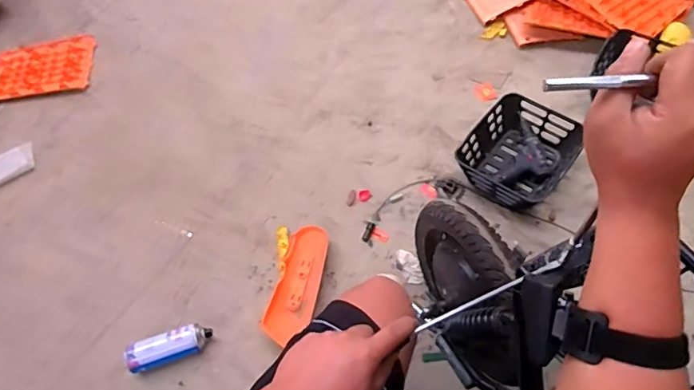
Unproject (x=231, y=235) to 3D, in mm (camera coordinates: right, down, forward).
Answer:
(-323, 114, 1420)

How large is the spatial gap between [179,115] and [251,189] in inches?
17.71

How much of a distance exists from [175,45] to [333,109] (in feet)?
2.440

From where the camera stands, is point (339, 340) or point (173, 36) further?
point (173, 36)

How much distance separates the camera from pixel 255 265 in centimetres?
135.4

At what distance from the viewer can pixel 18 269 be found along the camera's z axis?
1.378 m

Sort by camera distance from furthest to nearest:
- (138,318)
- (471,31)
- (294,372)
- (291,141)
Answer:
1. (471,31)
2. (291,141)
3. (138,318)
4. (294,372)

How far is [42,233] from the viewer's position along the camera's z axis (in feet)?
4.775

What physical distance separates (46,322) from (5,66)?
1.090 metres

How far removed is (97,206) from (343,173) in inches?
28.73

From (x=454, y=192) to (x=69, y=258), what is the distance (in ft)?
3.536

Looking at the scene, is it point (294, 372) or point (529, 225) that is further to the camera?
point (529, 225)

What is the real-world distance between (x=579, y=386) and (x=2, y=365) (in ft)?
4.396

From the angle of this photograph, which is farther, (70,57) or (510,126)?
(70,57)

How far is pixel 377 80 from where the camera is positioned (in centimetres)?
177.0

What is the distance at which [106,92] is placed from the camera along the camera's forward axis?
183.6cm

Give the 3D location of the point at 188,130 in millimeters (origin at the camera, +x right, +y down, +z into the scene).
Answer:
(-529, -220, 1707)

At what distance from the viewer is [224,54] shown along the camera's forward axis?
194.9cm

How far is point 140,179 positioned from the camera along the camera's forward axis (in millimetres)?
1585

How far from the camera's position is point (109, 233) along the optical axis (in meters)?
1.450

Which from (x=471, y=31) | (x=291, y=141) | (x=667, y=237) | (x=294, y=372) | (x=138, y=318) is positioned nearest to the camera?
(x=667, y=237)

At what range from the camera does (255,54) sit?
1946mm

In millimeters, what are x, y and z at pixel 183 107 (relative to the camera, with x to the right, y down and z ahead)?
(-572, -311, 1781)
